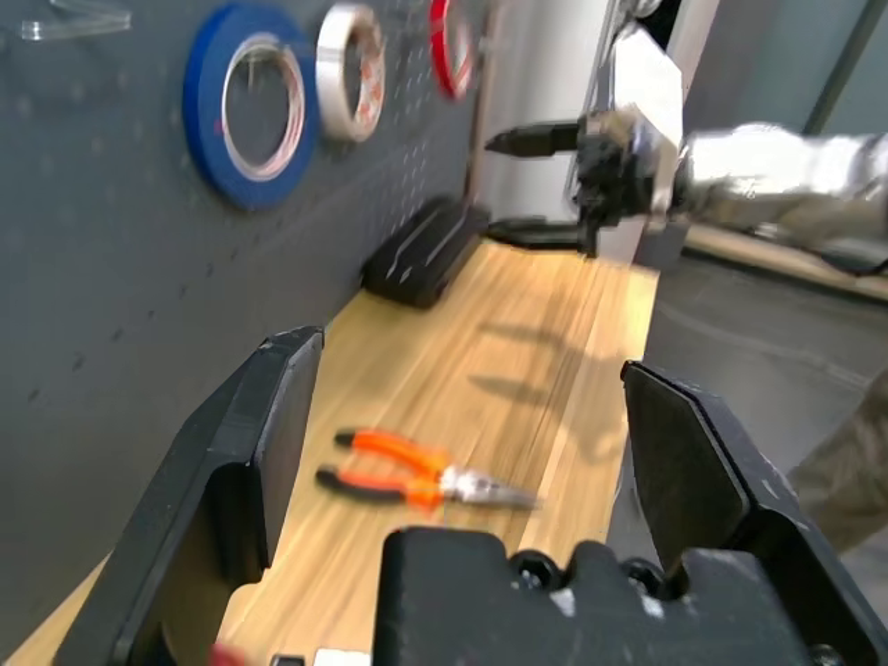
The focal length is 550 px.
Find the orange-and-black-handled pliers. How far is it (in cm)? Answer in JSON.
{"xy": [436, 482], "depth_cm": 41.2}
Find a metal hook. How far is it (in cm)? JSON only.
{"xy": [88, 21], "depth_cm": 23.7}
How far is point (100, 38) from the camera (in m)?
0.243
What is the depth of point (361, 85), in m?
0.420
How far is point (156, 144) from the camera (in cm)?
28.1
